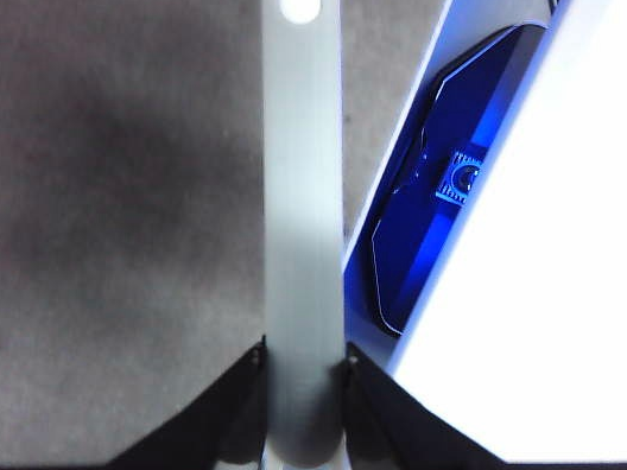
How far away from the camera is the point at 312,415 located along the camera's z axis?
0.380ft

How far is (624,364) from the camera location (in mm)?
250

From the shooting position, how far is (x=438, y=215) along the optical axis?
2.942 feet

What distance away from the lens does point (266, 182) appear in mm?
117

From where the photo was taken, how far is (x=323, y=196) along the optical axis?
0.115 m

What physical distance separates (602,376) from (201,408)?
0.221m

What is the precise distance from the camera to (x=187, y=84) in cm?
23.9

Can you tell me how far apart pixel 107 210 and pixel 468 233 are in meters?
0.163

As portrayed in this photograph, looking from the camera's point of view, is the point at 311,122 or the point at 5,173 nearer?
the point at 311,122

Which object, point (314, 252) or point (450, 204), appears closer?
point (314, 252)

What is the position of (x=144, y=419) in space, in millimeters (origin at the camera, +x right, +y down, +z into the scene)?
(-79, 86, 247)

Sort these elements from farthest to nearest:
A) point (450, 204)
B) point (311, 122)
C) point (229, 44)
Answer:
1. point (450, 204)
2. point (229, 44)
3. point (311, 122)

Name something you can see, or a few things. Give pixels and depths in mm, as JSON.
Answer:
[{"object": "cup brush", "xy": [302, 204], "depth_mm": 115}]

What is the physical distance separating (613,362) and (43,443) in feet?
0.877

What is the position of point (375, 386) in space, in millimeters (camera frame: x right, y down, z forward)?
(12, 29, 104)

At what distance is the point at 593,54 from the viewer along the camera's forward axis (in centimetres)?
23.6

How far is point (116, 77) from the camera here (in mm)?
240

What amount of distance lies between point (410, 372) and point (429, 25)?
6.05 inches
